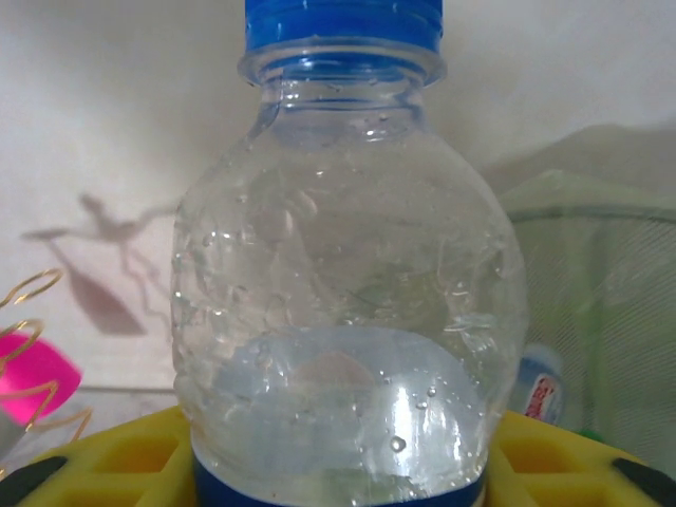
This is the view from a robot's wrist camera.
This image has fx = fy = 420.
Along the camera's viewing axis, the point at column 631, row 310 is 0.288 m out.
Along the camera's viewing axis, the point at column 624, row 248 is 0.274 m out.
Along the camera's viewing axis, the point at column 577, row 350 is 0.329 m out.
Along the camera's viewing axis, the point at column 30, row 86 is 0.385 m out.
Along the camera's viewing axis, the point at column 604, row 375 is 0.330 m out.
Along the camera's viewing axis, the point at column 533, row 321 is 0.329 m out.
